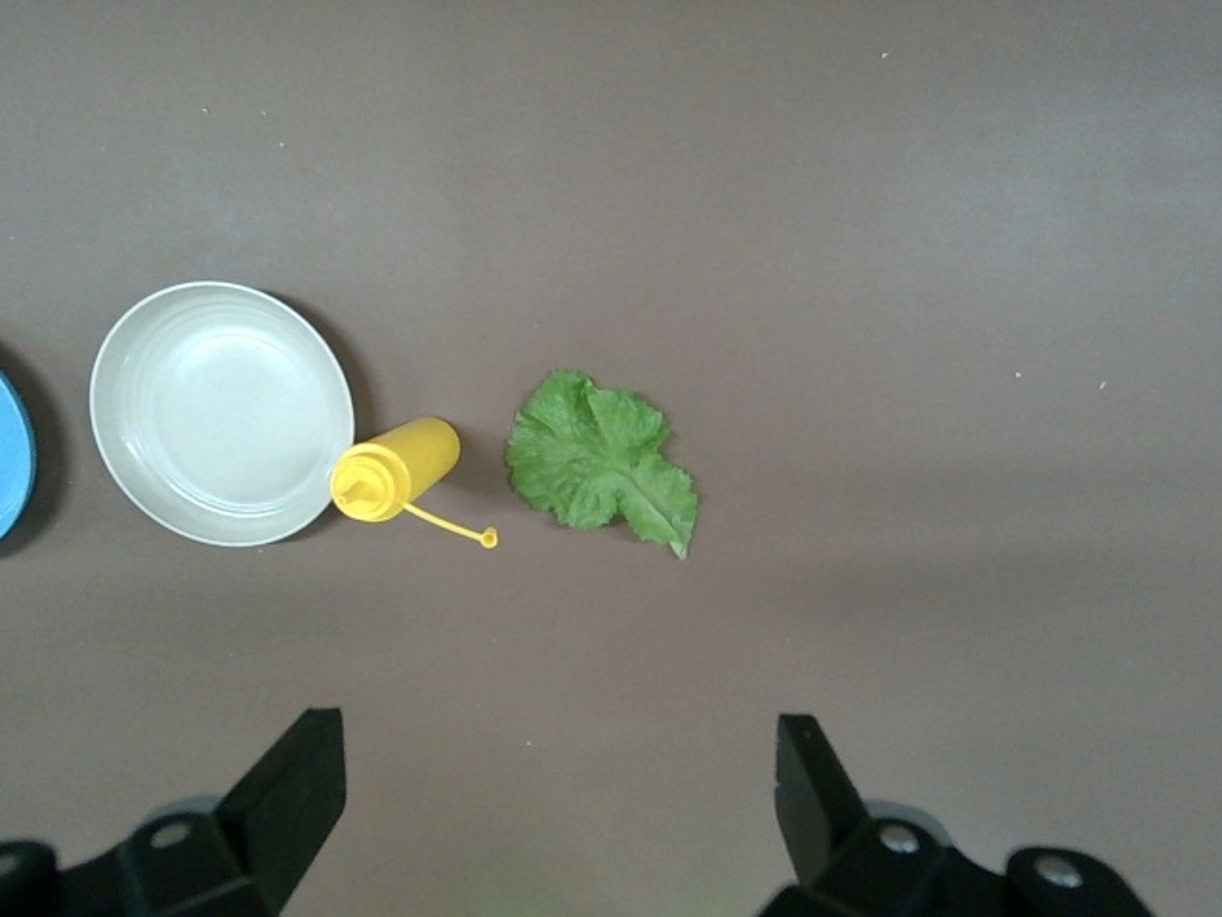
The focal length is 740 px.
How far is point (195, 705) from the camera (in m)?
0.620
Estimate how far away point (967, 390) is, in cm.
55.6
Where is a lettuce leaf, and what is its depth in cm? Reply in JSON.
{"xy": [583, 457], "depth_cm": 56.0}
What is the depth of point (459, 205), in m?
0.536
